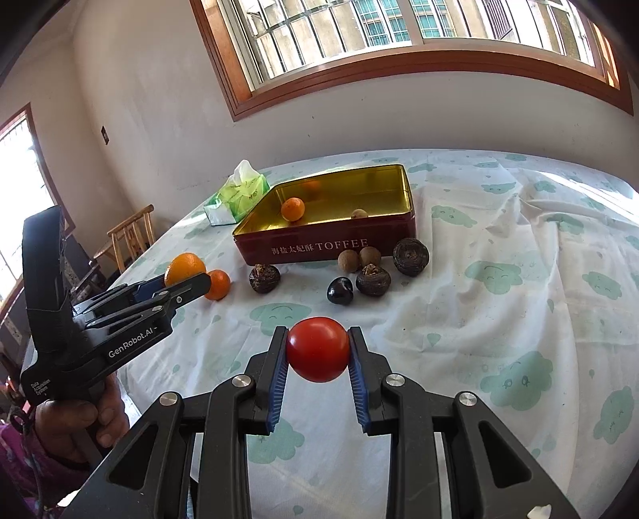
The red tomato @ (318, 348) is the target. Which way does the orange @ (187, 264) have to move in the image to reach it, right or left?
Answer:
right
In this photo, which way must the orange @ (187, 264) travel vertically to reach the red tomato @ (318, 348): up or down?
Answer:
down
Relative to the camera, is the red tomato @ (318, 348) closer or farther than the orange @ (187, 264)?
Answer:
closer
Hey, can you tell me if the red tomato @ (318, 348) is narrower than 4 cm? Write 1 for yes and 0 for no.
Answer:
1
